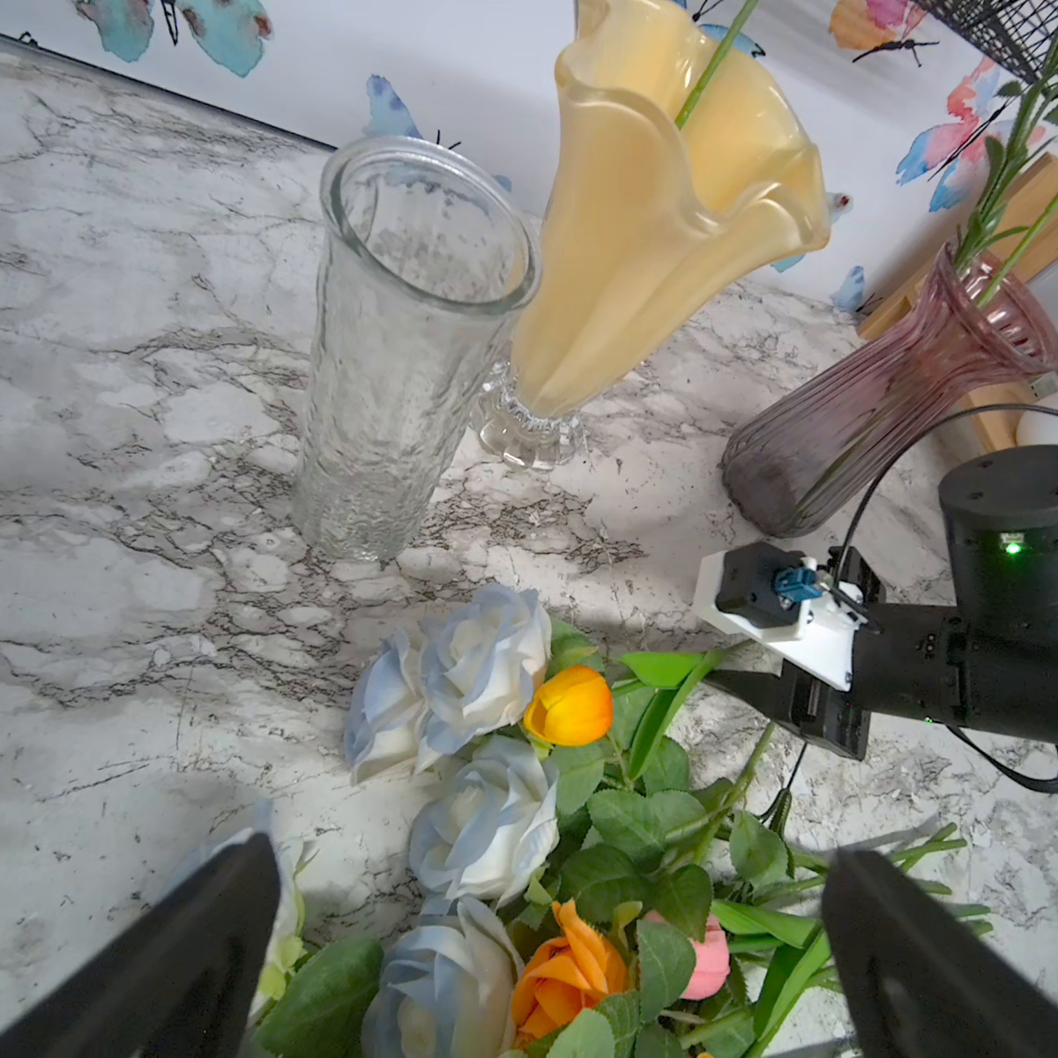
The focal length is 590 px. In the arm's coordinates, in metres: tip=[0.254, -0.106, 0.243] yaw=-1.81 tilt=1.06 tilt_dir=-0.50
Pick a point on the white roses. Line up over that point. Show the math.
White roses: at (480, 659)
Going straight down, the gripper lands at: (343, 901)
Offset right in the picture ≈ 0.029 m
Offset up in the picture ≈ 0.081 m
Picture right, in the arm's axes = (cos(yaw), sin(yaw)) = (cos(-1.81), sin(-1.81)) = (-0.237, -0.972)
Picture up, in the arm's axes = (-sin(yaw), cos(yaw)) = (0.972, -0.237)
Move = offset right × picture right + offset up × picture up = 0.029 × (-0.237, -0.972) + 0.081 × (0.972, -0.237) = (0.072, -0.047) m
New position = tip + move = (0.254, -0.106) + (0.072, -0.047) = (0.326, -0.153) m
Length of the move = √(0.072² + (-0.047)²) = 0.086 m
Lined up already (within 0.02 m)? 0.086 ≥ 0.02, so no
